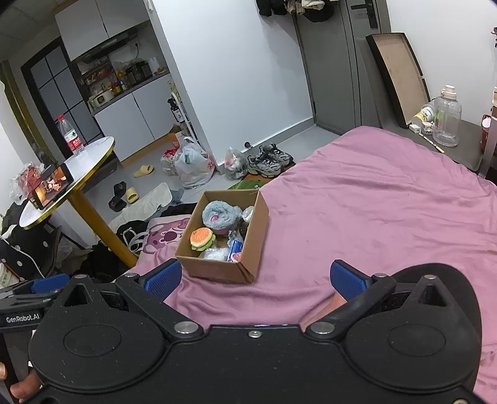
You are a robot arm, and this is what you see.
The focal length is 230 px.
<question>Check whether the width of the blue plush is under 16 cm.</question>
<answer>Yes</answer>
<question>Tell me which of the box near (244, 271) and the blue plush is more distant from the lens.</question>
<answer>The blue plush</answer>
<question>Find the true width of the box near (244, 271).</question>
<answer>Around 17.7 cm</answer>
